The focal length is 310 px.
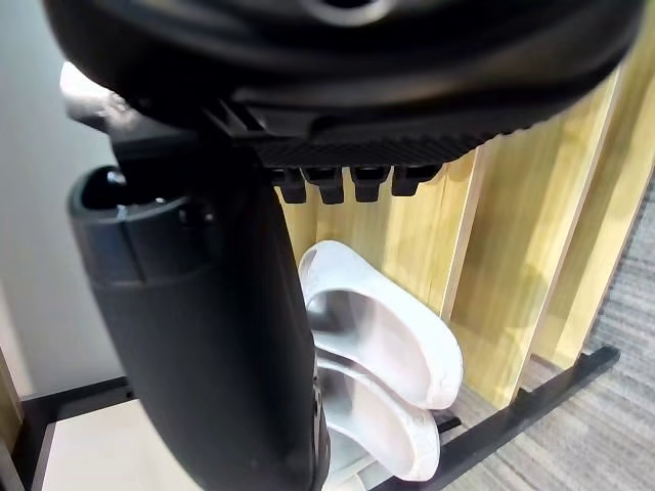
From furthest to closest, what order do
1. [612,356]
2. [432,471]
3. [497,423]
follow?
[612,356] > [497,423] > [432,471]

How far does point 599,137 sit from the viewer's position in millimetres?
273

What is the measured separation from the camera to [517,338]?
13.80 inches

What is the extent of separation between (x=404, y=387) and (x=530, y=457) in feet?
1.95

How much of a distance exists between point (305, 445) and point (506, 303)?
1.172 feet

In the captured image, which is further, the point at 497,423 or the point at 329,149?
the point at 497,423

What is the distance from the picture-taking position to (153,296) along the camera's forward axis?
0.05 meters

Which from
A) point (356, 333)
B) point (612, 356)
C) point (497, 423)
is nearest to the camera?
point (356, 333)

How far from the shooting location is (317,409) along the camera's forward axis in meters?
0.08

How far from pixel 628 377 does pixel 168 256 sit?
27.28 inches

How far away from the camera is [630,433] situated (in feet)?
1.58

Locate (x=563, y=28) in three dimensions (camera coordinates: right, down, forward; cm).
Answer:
(2.8, -2.8, 3.8)

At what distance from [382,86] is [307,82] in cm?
1.0

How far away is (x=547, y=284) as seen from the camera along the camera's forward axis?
0.32 meters

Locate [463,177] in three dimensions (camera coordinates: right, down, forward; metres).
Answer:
(0.088, -0.050, 0.212)

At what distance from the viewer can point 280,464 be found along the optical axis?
0.200 feet

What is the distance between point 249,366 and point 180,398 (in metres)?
0.01

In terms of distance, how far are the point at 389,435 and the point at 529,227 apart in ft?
0.83

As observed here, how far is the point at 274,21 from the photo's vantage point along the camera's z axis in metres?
0.04

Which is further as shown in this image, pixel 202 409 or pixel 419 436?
pixel 419 436

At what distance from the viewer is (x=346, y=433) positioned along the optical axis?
1.007 ft

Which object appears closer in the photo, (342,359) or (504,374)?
(342,359)

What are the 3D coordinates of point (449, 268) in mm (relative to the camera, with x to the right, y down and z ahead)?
(85, 14, 228)
